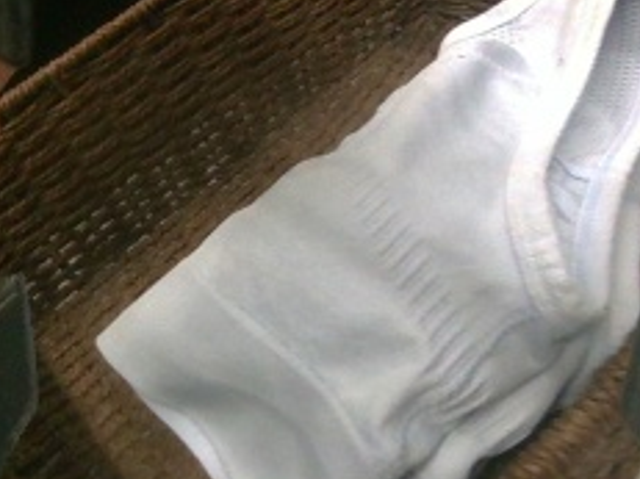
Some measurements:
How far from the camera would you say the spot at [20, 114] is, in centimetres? 26.2 cm from the camera.
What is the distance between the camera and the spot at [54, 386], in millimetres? 287 mm, roughly.
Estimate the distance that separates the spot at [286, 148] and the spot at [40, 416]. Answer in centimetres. I'd say 20.5 cm.
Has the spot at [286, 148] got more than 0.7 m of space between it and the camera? No
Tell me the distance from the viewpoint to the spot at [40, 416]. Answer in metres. Its depth is about 0.278 m.
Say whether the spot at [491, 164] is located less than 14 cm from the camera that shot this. No
